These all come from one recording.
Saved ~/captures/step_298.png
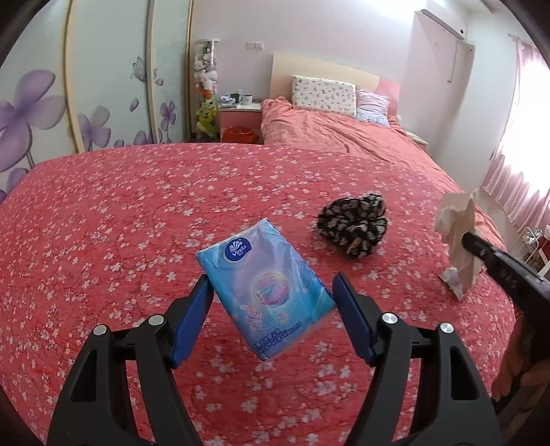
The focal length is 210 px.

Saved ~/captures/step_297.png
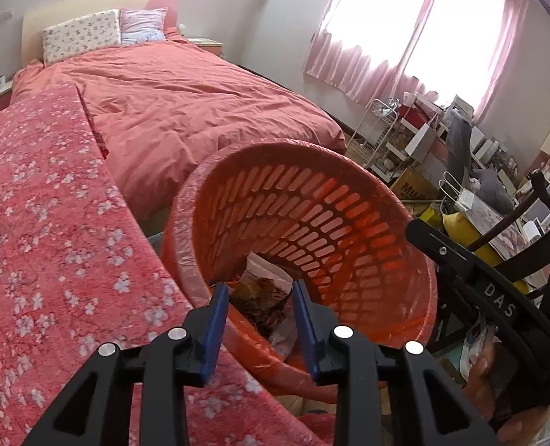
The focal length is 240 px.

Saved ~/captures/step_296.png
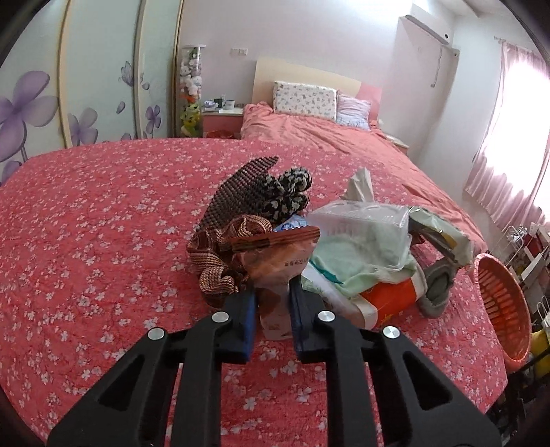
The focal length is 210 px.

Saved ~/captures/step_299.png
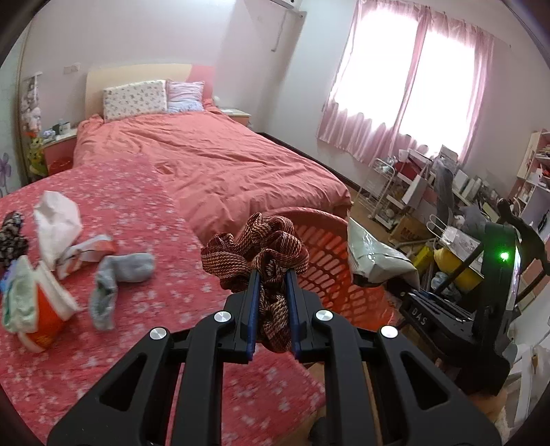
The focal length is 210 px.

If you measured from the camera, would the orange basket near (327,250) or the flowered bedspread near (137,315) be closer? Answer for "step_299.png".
flowered bedspread
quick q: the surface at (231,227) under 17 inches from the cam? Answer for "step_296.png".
Yes.
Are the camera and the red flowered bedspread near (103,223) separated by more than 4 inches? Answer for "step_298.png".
Yes.
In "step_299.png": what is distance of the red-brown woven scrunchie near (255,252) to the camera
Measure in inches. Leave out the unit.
5.5
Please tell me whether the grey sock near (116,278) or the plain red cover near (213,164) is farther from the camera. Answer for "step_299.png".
plain red cover
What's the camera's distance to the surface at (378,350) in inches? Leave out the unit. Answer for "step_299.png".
2.3
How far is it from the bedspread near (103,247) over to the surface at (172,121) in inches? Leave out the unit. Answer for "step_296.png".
94.6
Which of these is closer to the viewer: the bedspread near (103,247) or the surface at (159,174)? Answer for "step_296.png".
bedspread near (103,247)
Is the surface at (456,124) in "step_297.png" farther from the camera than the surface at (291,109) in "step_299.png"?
No.
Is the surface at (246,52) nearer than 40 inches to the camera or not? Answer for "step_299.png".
No.
